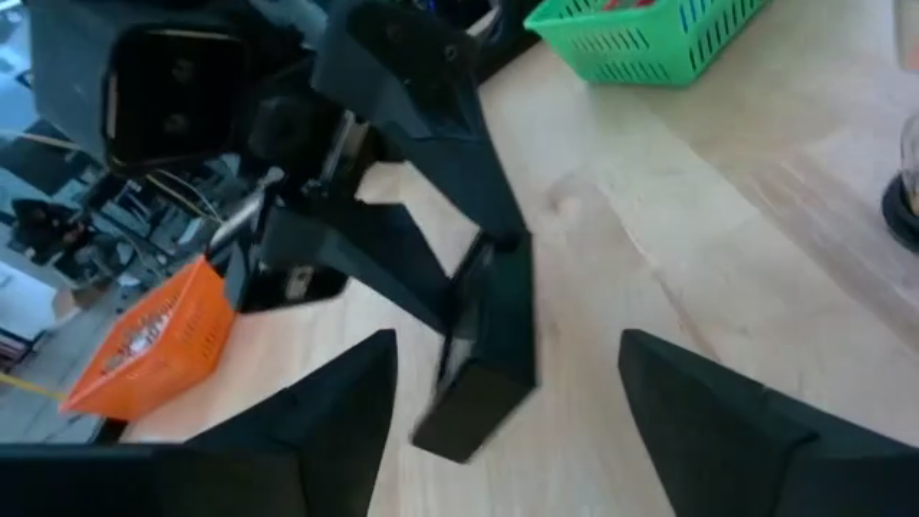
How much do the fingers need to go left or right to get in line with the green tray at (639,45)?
8.3 cm right
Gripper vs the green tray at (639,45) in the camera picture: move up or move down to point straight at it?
Up
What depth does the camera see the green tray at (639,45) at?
24.5 cm
